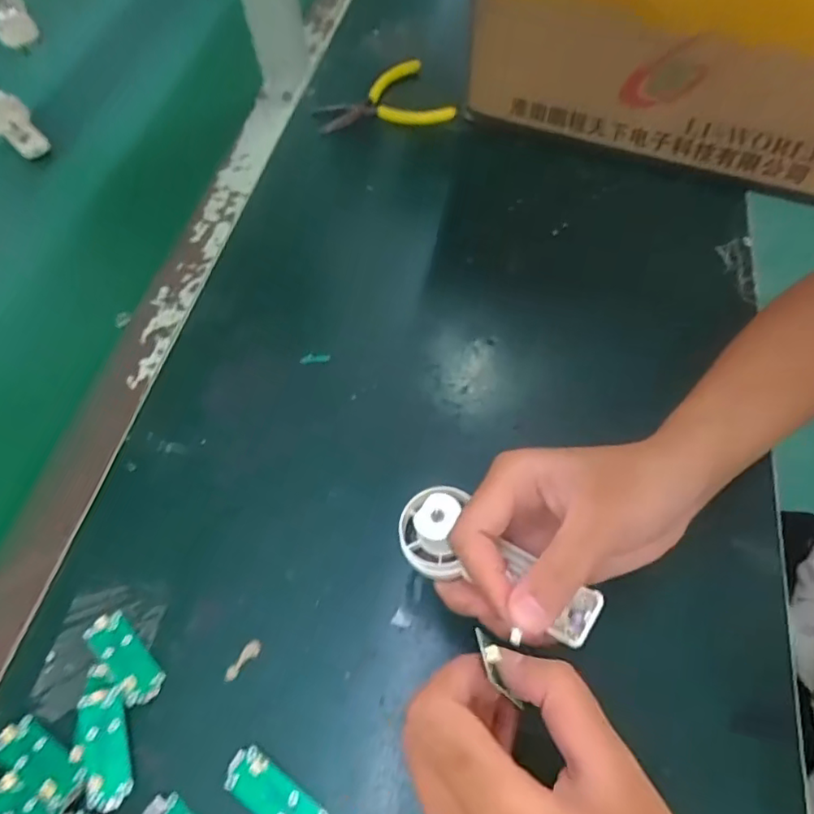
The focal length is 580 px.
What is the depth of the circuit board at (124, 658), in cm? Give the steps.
Edges: (97, 618), (152, 699)
True size across the view ≈ 5.1 cm
Size in pixels = sqrt((152 - 97)^2 + (699 - 618)^2) = 98 px
Distance = focal length * true size / size in pixels = 580 * 5.1 / 98 = 30.2 cm
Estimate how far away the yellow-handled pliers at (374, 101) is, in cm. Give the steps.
Edges: (315, 116), (454, 105)
True size across the view ≈ 12.9 cm
Size in pixels = sqrt((454 - 315)^2 + (116 - 105)^2) = 139 px
Distance = focal length * true size / size in pixels = 580 * 12.9 / 139 = 53.8 cm
